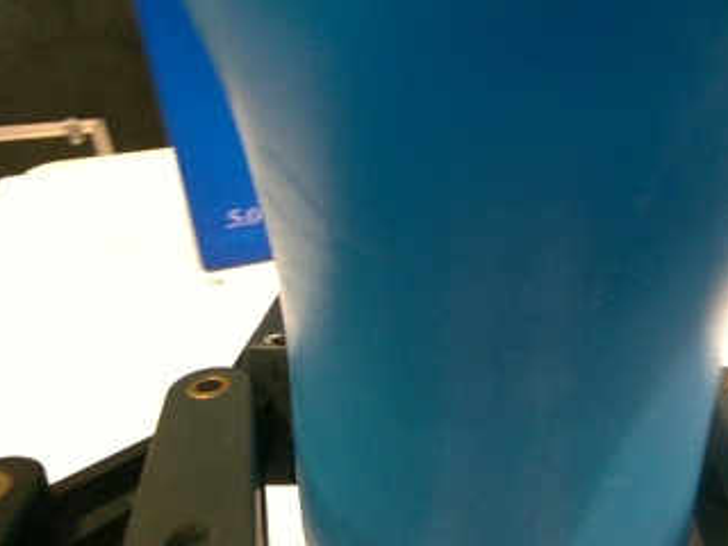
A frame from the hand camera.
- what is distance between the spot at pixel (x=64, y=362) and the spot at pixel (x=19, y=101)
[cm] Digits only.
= 164.8
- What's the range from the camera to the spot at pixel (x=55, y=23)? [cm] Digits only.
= 146.3
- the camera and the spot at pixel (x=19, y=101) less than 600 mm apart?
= No
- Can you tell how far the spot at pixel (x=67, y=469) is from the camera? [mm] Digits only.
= 179
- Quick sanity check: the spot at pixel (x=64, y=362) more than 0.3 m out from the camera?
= No
